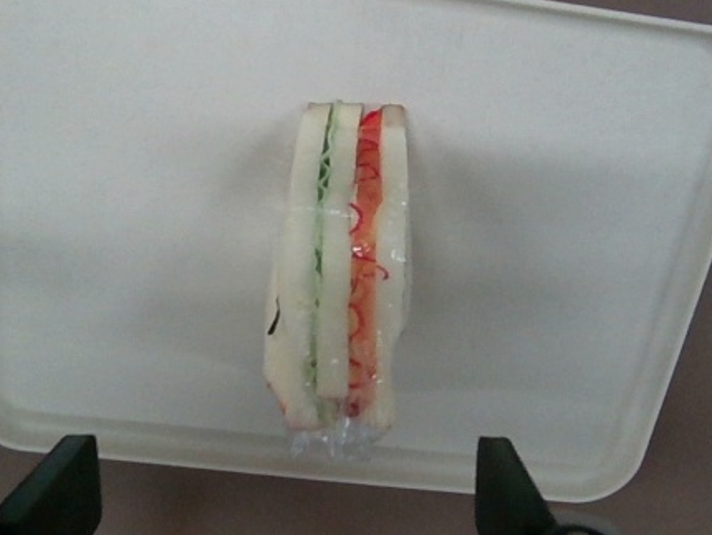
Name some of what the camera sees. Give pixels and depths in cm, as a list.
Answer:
- sandwich [340,284]: 24.5 cm
- tray [105,164]: 30.6 cm

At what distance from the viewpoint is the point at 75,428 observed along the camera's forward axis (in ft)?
1.178

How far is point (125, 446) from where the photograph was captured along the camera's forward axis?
363 millimetres

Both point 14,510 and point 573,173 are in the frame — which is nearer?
point 14,510

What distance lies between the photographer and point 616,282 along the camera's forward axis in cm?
34.2

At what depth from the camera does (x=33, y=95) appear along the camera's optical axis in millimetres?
292

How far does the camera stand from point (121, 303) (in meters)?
0.333

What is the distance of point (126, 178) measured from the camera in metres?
0.309

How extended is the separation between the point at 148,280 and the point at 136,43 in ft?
0.385

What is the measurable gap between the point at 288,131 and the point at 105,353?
0.513 feet

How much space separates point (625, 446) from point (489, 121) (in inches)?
8.26

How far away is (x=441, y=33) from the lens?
11.47 inches

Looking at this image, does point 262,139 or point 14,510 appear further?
point 262,139

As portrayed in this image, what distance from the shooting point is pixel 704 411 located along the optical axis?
1.228 feet

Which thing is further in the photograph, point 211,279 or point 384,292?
point 211,279

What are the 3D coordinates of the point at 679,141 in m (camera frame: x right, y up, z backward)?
(0.159, 0.062, -0.315)

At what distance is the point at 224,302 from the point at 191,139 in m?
0.086

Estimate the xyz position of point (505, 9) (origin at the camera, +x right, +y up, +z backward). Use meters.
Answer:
(0.068, 0.118, -0.289)
